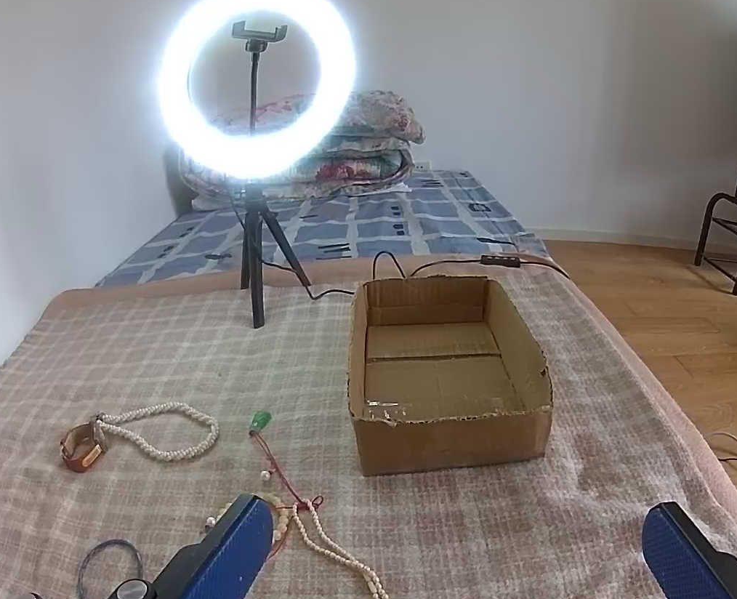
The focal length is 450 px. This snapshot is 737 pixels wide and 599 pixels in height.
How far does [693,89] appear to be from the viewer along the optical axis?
1526mm

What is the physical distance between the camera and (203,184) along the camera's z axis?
1318mm

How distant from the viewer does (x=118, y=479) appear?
364 millimetres

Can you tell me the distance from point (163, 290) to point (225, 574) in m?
0.768

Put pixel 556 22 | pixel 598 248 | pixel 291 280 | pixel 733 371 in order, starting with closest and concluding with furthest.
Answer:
pixel 291 280
pixel 733 371
pixel 556 22
pixel 598 248

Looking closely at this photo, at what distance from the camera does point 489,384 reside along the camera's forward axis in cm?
45.1

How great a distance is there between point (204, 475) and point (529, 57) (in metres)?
1.856

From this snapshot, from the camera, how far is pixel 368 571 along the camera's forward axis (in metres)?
0.271

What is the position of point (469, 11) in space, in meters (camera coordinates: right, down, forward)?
(0.337, -1.182, 1.513)

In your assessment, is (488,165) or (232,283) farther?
(488,165)

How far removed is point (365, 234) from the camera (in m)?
1.017

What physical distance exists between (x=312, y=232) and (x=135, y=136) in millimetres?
613

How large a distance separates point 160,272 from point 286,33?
0.582m

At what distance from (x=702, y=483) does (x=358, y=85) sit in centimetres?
175.7

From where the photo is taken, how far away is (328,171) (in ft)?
4.430

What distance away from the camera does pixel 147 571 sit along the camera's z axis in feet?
0.906

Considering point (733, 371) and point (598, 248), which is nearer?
point (733, 371)

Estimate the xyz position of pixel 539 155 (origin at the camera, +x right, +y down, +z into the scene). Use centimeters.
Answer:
(70.3, -64.4, 176.2)

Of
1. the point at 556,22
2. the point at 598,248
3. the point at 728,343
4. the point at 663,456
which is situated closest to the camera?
the point at 663,456

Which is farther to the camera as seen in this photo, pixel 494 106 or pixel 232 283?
pixel 494 106

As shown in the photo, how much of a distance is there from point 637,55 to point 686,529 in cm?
213.1

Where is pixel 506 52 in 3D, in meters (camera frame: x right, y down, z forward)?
(0.502, -1.036, 1.579)

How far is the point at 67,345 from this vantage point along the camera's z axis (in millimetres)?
613
